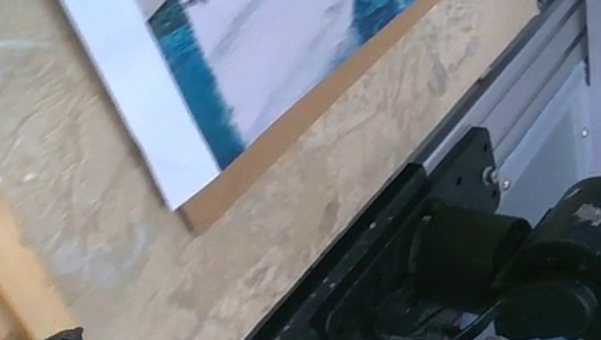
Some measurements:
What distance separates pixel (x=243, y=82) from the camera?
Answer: roughly 284 millimeters
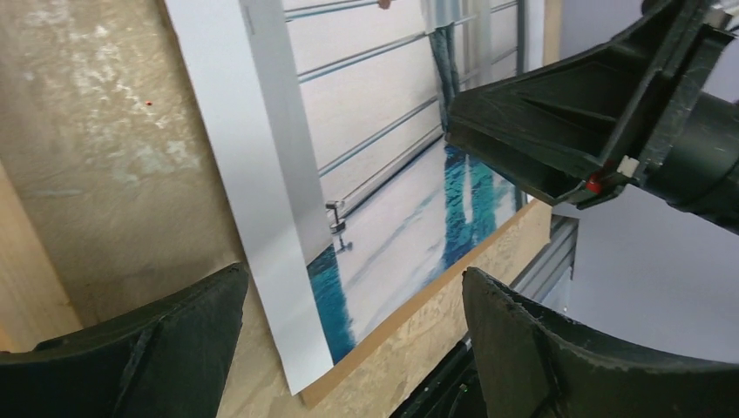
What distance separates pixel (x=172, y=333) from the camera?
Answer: roughly 91 millimeters
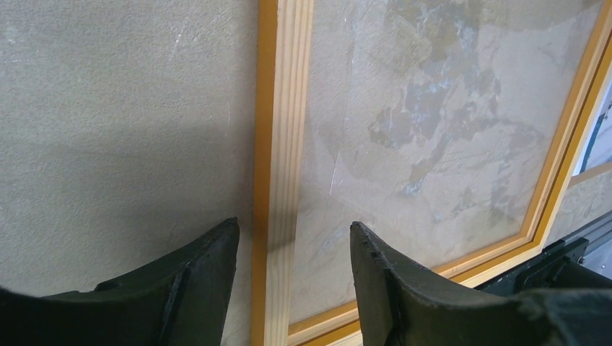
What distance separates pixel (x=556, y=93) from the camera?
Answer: roughly 276 millimeters
